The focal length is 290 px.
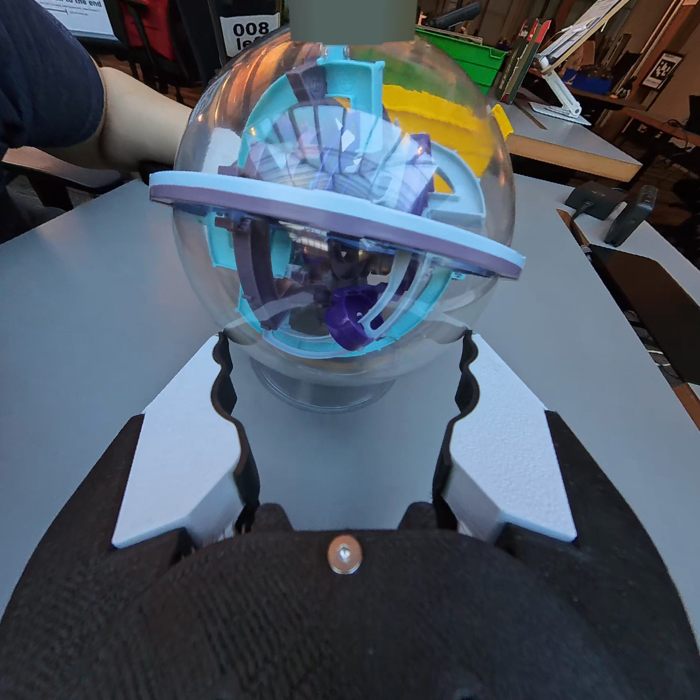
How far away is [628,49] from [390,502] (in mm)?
6393

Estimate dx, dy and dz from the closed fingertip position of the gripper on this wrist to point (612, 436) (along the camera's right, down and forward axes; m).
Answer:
(0.190, 0.075, 0.057)

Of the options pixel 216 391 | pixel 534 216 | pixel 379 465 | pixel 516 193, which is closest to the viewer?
pixel 216 391

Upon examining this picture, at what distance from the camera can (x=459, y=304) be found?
114mm

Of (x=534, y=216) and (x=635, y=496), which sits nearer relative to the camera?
(x=635, y=496)

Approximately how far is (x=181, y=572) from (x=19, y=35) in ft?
1.241

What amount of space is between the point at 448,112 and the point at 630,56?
6.127 meters

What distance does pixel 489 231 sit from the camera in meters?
0.108

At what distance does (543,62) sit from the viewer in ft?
2.605

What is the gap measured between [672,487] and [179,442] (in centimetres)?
28.6

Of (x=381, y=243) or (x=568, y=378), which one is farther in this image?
(x=568, y=378)

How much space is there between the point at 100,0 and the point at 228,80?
2.803ft

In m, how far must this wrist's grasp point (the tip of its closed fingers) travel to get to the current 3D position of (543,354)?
0.201

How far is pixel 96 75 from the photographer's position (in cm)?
27.9

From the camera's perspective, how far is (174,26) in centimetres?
184.7

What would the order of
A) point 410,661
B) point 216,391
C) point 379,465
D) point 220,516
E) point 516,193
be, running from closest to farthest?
1. point 410,661
2. point 220,516
3. point 216,391
4. point 379,465
5. point 516,193

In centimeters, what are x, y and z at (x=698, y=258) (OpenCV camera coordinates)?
(203.6, -53.5, 171.4)

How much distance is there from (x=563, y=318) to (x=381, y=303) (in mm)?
286

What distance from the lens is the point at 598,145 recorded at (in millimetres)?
652

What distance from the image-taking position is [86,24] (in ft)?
1.886

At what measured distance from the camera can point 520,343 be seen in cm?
26.2

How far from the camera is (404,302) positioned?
0.102m

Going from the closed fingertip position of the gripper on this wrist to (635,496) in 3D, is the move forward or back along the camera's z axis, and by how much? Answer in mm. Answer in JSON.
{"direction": "forward", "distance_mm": 30}

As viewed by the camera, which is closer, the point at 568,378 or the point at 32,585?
the point at 32,585

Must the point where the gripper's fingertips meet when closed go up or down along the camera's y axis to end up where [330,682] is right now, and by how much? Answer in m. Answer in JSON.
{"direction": "down", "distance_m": 0.056}

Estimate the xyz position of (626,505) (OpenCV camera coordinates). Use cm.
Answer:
(5.8, 3.2, 6.1)

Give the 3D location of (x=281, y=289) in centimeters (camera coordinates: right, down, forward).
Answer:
(-2.3, -2.1, 10.0)
